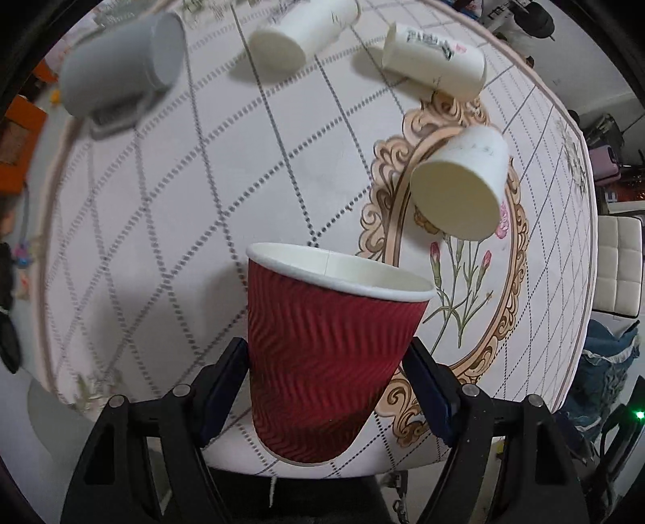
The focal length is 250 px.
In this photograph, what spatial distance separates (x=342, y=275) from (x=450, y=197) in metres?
0.095

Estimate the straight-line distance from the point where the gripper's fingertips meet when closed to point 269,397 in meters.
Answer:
0.049

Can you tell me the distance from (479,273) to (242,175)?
0.748 feet

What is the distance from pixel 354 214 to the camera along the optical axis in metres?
0.182

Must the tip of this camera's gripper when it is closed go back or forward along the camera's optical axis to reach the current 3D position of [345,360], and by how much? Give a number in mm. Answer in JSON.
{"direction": "back", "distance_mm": 53}

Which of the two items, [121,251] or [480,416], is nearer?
[480,416]

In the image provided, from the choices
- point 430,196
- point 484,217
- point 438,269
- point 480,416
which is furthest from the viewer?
point 438,269

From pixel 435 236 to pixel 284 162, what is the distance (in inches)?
5.42

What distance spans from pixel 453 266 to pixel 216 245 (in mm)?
197

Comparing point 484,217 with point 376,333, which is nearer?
point 376,333

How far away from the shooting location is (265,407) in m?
0.093

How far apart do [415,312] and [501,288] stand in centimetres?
20.9

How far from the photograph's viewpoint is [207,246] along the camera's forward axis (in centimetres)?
16.3

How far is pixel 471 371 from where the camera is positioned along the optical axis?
0.216 m

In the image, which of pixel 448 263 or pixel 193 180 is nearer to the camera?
pixel 193 180

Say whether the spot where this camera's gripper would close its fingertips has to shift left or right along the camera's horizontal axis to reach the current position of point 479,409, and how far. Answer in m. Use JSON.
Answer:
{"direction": "right", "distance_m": 0.049}

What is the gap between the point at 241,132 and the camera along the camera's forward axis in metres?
0.161

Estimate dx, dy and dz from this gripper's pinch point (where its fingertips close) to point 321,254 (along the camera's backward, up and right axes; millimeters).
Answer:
(-32, 47, -1)

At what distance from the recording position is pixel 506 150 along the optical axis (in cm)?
14.8

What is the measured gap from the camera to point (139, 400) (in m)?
0.156

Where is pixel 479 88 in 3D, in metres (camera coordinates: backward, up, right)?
(-0.144, 0.169, 0.142)

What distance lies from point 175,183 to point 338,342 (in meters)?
0.168

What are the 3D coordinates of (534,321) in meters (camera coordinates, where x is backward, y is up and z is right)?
(-0.237, -0.064, 0.281)

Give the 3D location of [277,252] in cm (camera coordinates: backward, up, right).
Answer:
(-14.8, 1.2, -2.8)

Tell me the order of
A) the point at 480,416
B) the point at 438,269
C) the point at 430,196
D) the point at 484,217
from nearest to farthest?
the point at 480,416
the point at 484,217
the point at 430,196
the point at 438,269

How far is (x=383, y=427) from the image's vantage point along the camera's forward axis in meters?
0.201

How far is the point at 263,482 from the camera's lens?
0.179 metres
